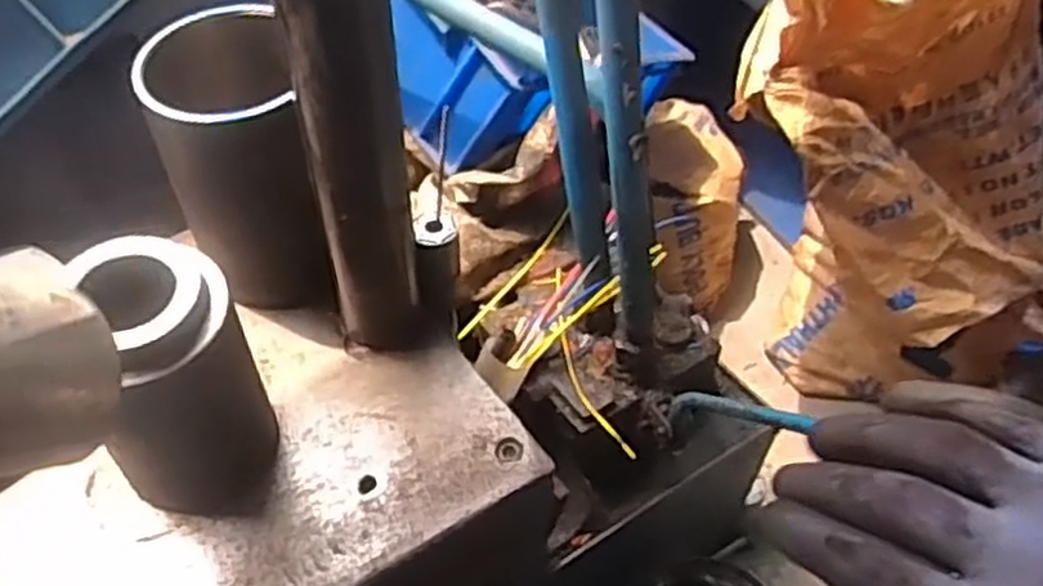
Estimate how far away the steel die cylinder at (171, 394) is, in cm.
57.0
